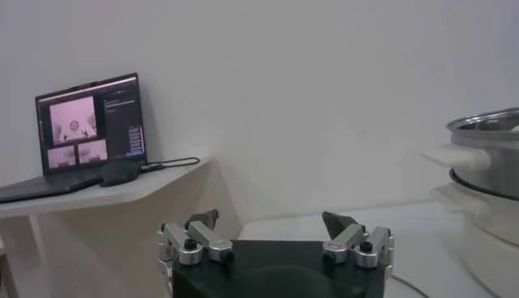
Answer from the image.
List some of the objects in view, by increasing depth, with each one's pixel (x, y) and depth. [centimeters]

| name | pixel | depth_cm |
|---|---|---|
| white electric steamer pot | [482, 156] | 30.5 |
| black computer mouse | [116, 172] | 51.1 |
| black cable | [149, 167] | 60.5 |
| black laptop | [82, 129] | 78.1 |

